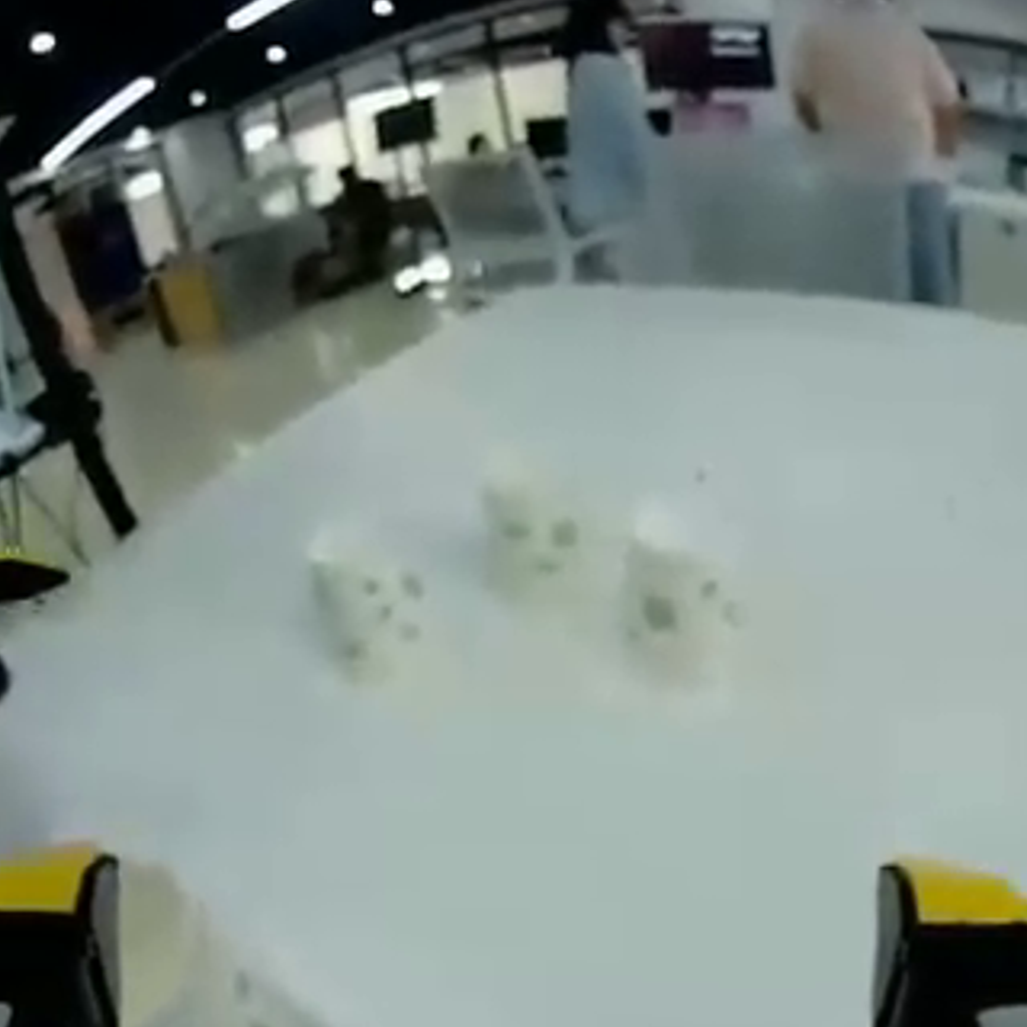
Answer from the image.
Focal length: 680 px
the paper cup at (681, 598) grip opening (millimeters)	55
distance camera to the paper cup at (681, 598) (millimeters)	319
